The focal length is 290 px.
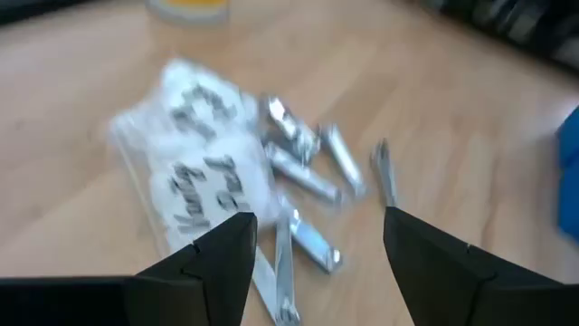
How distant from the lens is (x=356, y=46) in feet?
1.40

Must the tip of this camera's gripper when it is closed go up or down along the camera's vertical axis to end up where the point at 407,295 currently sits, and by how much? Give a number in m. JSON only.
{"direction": "down", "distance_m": 0.020}

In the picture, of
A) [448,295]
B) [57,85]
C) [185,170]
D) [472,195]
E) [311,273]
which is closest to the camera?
[448,295]

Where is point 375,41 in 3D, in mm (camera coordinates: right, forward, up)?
(130, 452, 193)

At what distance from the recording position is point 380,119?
13.17 inches

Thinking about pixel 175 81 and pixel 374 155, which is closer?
pixel 175 81

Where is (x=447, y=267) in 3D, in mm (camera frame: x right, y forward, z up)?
(37, 69, -24)

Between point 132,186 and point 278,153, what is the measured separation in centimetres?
11.6

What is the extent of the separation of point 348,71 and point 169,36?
222 mm

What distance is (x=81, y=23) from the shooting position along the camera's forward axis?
0.32 metres

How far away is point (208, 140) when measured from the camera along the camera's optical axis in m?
0.19

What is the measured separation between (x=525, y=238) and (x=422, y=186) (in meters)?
0.11

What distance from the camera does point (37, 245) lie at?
0.575 feet

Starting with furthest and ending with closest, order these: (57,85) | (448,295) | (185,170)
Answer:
(57,85)
(185,170)
(448,295)

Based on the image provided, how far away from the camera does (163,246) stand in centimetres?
19.0

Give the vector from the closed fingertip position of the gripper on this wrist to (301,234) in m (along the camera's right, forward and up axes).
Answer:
(-0.003, 0.105, -0.031)

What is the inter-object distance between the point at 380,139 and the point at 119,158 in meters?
0.24

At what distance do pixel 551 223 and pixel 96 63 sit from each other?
18.94 inches

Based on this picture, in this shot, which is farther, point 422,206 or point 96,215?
point 422,206

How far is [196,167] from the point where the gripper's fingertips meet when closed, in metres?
0.10

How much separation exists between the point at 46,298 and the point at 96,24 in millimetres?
380

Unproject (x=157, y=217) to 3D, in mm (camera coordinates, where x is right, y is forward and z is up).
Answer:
(-88, 191, -34)

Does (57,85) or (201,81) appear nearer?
(201,81)

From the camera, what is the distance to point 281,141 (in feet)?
0.89

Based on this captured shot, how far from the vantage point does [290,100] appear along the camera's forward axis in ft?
1.04

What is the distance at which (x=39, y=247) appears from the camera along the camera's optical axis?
6.88 inches

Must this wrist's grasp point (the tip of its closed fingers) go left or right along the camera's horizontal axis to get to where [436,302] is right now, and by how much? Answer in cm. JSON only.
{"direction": "right", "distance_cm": 2.6}
